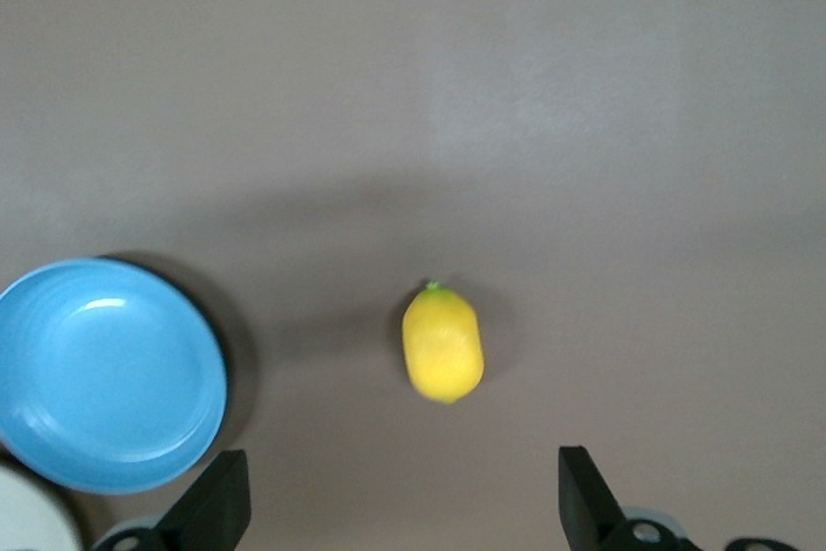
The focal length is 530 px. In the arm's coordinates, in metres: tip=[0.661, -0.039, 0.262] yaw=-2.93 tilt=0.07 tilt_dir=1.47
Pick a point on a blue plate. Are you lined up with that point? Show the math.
Blue plate: at (109, 373)
Going straight down, the gripper lands at: (429, 276)
Error right in the image ≈ -0.267 m
Error up in the image ≈ -0.079 m
Image right, in the arm's axes = (cos(yaw), sin(yaw)) = (cos(-2.93), sin(-2.93)) = (-0.978, -0.210)
Image up, in the arm's axes = (-sin(yaw), cos(yaw)) = (0.210, -0.978)
Move = error right × image right + error up × image up = -0.267 × (-0.978, -0.210) + (-0.079) × (0.210, -0.978) = (0.245, 0.133) m
Target = tip + move = (0.661, -0.039) + (0.245, 0.133) = (0.906, 0.094) m
Length of the move = √(0.245² + 0.133²) = 0.279 m
Lined up (within 0.02 m)? 0.279 ≥ 0.02, so no
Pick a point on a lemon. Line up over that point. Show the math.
Lemon: at (442, 345)
Going straight down, the gripper lands at: (429, 276)
Error right in the image ≈ 0.010 m
Error up in the image ≈ -0.039 m
Image right, in the arm's axes = (cos(yaw), sin(yaw)) = (cos(-2.93), sin(-2.93)) = (-0.978, -0.210)
Image up, in the arm's axes = (-sin(yaw), cos(yaw)) = (0.210, -0.978)
Move = error right × image right + error up × image up = 0.010 × (-0.978, -0.210) + (-0.039) × (0.210, -0.978) = (-0.018, 0.036) m
Target = tip + move = (0.661, -0.039) + (-0.018, 0.036) = (0.643, -0.003) m
Length of the move = √((-0.018)² + 0.036²) = 0.040 m
Lined up to begin with (within 0.02 m)? 0.040 ≥ 0.02, so no
